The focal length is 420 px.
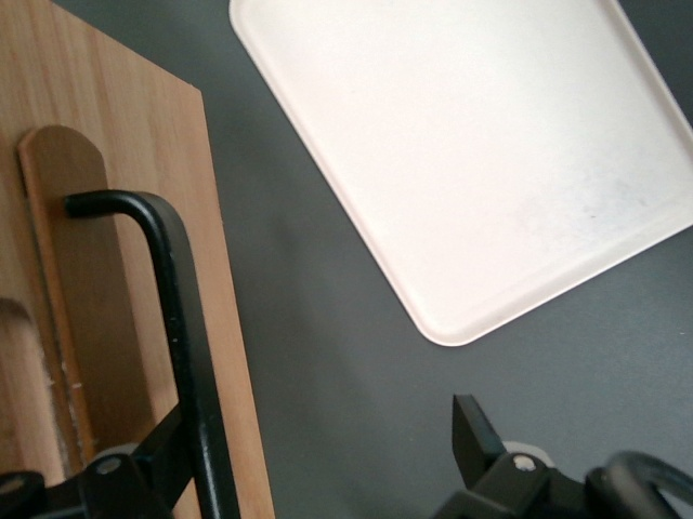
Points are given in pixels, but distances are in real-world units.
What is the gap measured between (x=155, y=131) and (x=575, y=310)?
35.5cm

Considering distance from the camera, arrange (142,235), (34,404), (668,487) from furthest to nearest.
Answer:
(142,235) → (34,404) → (668,487)

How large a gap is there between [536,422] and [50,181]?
41.1 centimetres

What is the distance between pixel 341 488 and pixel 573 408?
240 mm

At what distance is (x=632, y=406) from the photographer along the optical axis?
0.372 m

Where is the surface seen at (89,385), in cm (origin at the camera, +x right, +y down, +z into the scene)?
(-8.4, 4.0, 13.2)

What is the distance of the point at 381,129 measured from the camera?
0.371 meters

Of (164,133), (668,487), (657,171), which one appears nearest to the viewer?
(668,487)

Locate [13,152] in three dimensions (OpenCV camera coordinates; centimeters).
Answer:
(-10.8, -3.4, 13.2)

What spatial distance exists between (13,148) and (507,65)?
1.141ft

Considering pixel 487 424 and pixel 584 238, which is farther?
pixel 584 238

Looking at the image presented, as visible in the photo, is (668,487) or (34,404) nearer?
(668,487)

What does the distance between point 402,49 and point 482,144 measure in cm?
10.8

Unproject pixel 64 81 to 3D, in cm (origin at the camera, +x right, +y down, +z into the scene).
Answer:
(-11.0, -6.8, 15.8)

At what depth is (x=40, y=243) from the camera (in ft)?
0.419

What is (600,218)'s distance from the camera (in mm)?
354

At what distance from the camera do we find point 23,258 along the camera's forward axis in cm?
12.6

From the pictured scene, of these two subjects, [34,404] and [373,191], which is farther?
[373,191]

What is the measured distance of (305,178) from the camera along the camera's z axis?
38.9 centimetres

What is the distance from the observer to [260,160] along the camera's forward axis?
39.3cm

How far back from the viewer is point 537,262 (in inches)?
14.44

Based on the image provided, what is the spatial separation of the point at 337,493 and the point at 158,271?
388 millimetres

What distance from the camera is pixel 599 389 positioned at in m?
0.374
